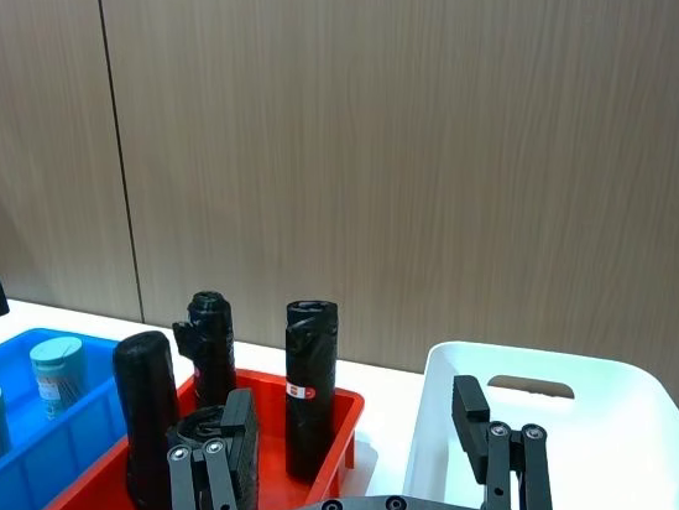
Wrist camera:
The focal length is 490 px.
Prompt: depth of the spot at (531, 4)
Answer in millimetres.
Response: 458

Prompt: Can you estimate how far the spot at (327, 219) is from the spot at (50, 381) in millimetres?
Response: 347

Prompt: From this vantage point, how far off is the spot at (497, 503) in millimetres?
Response: 118

